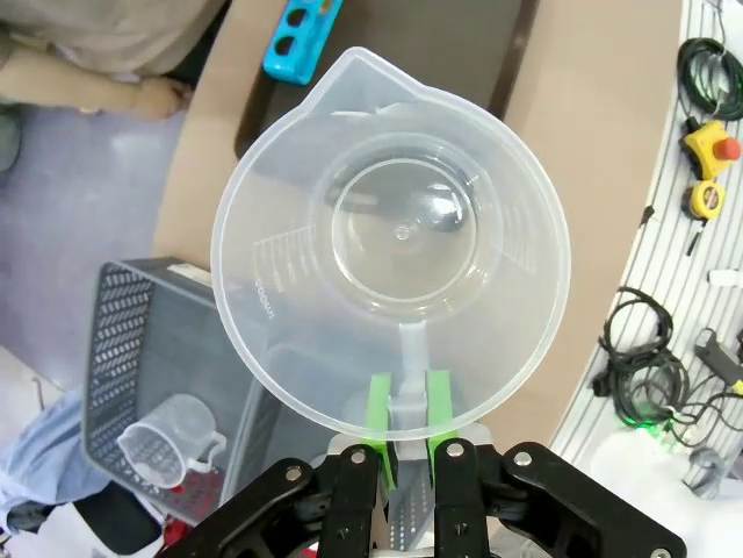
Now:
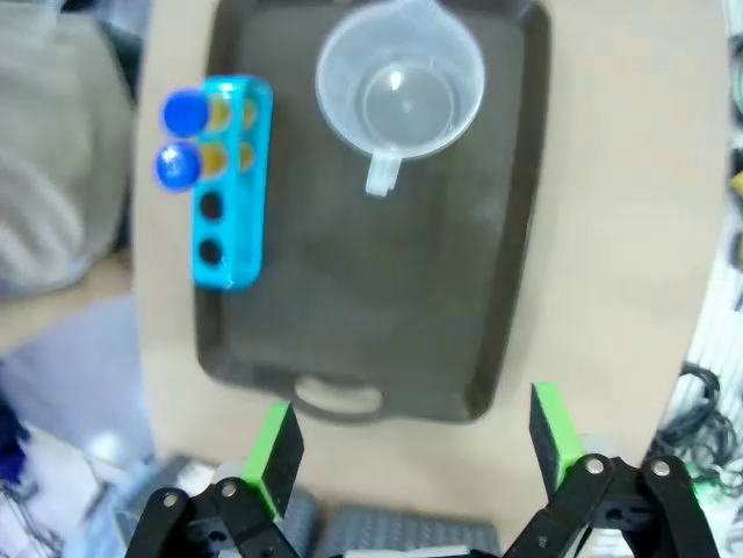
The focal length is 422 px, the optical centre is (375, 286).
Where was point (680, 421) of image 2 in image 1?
[635, 352]
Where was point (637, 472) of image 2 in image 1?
on the gripper
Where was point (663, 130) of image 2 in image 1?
[618, 56]
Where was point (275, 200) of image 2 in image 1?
[334, 40]
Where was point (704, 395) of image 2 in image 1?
[657, 332]
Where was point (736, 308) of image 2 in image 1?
[687, 253]
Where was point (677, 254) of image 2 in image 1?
[627, 143]
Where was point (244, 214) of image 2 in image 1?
[315, 32]
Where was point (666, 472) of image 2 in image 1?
on the gripper
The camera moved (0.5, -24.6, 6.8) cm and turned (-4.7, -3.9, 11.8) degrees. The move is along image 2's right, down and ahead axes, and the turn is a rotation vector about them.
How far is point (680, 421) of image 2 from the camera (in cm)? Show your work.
Match in image 1: (635, 352)
Lens distortion: too large to triangulate
Estimated depth ≈ 51.7 cm
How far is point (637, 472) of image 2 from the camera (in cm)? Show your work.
Match in image 1: it moves with the camera, so can't triangulate
Estimated depth ≈ 8.6 cm
